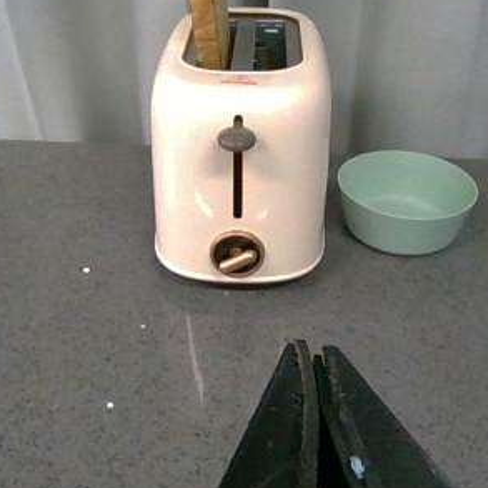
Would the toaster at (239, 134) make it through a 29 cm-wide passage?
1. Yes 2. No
1. Yes

